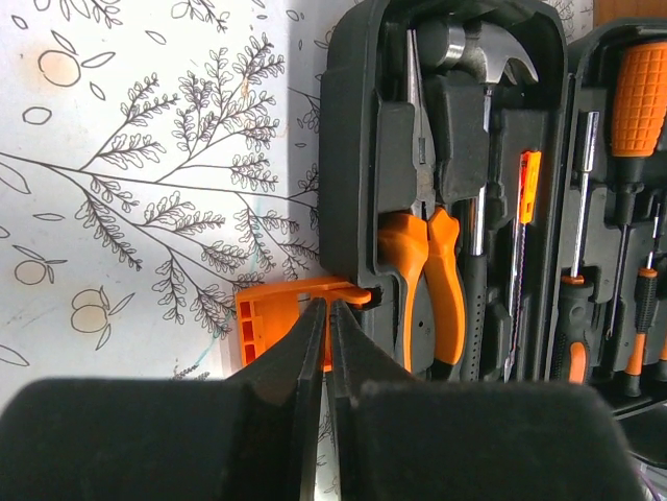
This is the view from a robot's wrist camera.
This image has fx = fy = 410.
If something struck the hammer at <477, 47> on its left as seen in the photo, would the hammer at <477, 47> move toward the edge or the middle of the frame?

The edge

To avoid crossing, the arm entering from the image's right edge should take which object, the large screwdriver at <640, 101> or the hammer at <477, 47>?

The large screwdriver

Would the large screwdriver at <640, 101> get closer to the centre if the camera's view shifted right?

Yes

